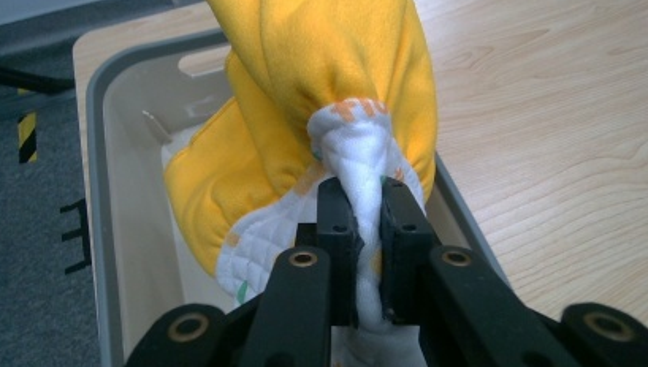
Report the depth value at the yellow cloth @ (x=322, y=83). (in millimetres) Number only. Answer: 92
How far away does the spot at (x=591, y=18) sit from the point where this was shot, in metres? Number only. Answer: 0.377
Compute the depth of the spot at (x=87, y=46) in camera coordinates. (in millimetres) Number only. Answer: 373
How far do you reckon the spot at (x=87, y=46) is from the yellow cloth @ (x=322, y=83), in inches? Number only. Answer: 15.7
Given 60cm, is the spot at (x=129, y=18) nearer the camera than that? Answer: no
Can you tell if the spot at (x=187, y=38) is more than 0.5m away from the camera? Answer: no
